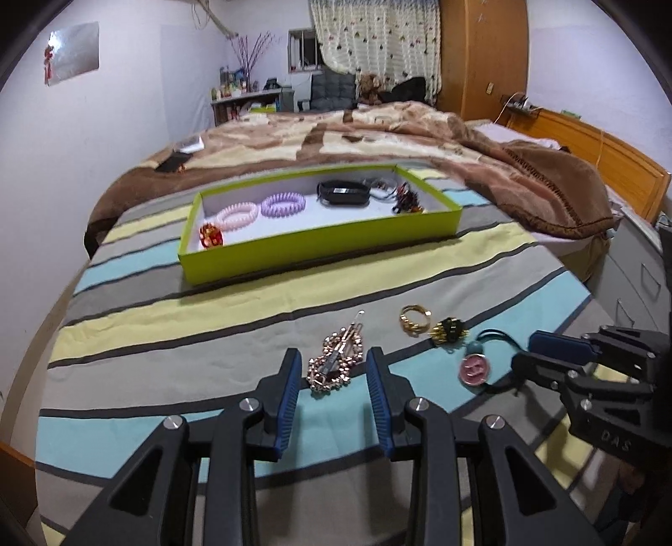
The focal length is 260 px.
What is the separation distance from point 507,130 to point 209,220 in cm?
182.3

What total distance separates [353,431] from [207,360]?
10.2 cm

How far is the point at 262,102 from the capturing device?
6.399ft

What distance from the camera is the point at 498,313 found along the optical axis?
0.178m

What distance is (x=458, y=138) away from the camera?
3.327 feet

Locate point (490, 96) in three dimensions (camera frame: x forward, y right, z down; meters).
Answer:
(1.250, 1.177, -1.432)

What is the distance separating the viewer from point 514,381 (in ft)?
0.440

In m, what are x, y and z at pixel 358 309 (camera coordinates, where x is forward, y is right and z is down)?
(0.184, 0.018, 0.015)

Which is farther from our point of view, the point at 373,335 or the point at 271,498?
the point at 373,335

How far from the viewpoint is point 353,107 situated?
197.1cm

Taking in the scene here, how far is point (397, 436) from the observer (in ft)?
0.226

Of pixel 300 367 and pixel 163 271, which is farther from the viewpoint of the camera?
pixel 163 271

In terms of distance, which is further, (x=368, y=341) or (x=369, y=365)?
(x=368, y=341)

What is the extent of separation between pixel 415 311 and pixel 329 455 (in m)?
0.116

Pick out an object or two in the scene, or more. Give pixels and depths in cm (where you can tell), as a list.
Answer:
- black wristband [343, 193]: 29.0 cm
- purple coil band [282, 205]
- pink coil band [238, 215]
- brown blanket [524, 185]: 61.0 cm
- rose-gold beaded hair clip [336, 365]: 15.0 cm

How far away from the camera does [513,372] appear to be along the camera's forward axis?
0.139m

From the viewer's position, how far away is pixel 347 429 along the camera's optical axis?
122 millimetres

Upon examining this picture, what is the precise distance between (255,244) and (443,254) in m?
0.171
